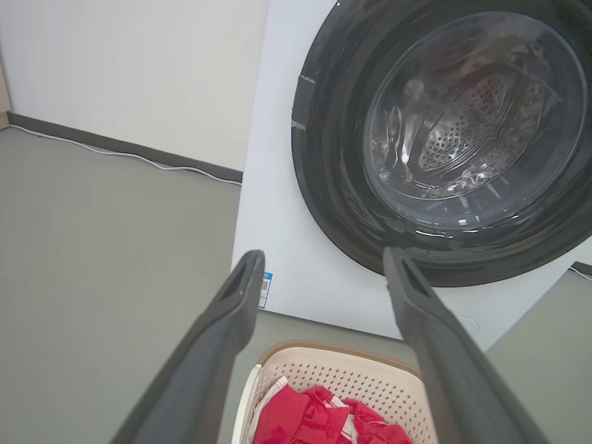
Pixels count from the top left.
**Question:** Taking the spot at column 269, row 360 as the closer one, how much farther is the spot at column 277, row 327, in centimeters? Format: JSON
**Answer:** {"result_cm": 23.1}

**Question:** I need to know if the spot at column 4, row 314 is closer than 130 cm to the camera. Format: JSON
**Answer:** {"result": true}

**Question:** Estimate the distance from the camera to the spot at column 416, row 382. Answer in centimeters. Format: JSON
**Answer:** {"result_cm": 47.8}

